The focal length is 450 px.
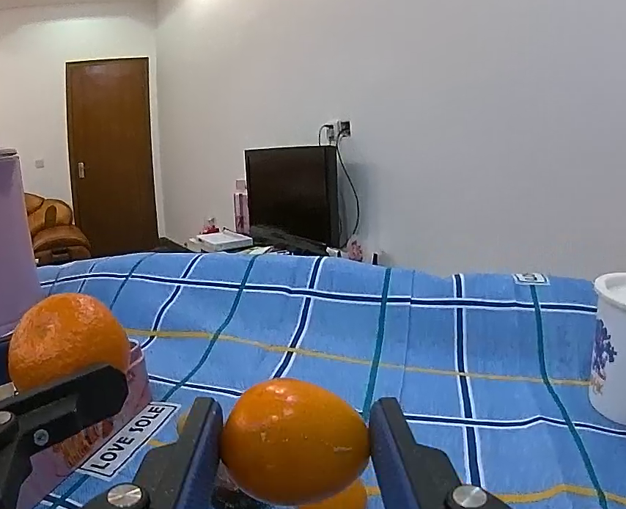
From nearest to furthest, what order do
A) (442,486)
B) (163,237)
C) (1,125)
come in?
(442,486)
(1,125)
(163,237)

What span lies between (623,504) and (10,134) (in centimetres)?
470.0

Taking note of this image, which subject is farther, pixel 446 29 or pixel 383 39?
pixel 383 39

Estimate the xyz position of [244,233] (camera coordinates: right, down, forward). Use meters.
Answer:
(-0.404, -0.125, 2.648)

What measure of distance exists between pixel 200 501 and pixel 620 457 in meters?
0.28

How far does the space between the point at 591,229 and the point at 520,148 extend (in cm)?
33.5

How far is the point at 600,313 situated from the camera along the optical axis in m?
0.28

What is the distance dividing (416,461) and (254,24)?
2820 mm

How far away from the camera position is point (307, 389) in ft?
0.38

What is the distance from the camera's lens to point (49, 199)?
3.63 metres

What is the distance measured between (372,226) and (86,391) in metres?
1.81

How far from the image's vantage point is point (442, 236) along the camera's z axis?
159.2cm

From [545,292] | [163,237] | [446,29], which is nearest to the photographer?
[545,292]

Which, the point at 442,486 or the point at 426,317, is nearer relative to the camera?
the point at 442,486

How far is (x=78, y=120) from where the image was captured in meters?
3.88

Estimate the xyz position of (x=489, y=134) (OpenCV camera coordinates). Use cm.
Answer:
(57.5, -39.8, 135.9)

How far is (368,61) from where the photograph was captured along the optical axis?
69.36 inches

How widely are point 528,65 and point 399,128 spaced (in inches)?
23.70

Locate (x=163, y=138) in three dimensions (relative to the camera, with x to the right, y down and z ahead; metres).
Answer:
(-1.471, -1.176, 4.208)

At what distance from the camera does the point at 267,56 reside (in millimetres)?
2411

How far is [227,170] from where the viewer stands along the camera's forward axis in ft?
9.90

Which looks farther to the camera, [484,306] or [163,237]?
[163,237]

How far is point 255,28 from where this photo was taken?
97.22 inches
